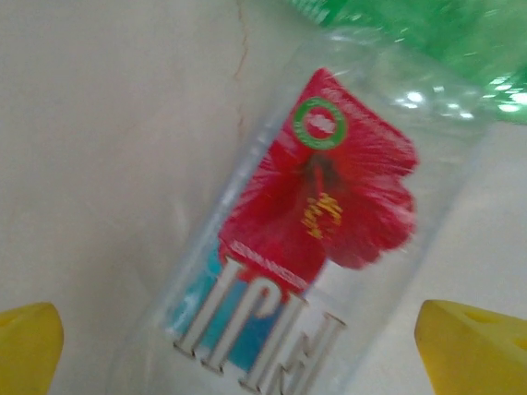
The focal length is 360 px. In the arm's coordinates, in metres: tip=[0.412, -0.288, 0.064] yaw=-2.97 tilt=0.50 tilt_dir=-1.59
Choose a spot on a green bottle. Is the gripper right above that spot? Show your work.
Green bottle: at (416, 11)
Where the gripper would land: (238, 320)
Error right in the image: about 0.051 m
Error up in the image: about 0.083 m
Image right, in the arm's axes = (cos(yaw), sin(yaw)) = (cos(-2.97), sin(-2.97)) = (-0.985, -0.171)
Image up, in the arm's axes = (-sin(yaw), cos(yaw)) = (0.171, -0.985)
Move = error right * image right + error up * image up = 0.051 * (-0.985, -0.171) + 0.083 * (0.171, -0.985) = (-0.036, -0.090) m
Goal = tip + move = (0.412, -0.288) + (-0.036, -0.090) = (0.376, -0.378) m
Length of the move = sqrt((-0.036)^2 + (-0.090)^2) = 0.097 m
Lined up (within 0.02 m)? 0.097 >= 0.02, so no
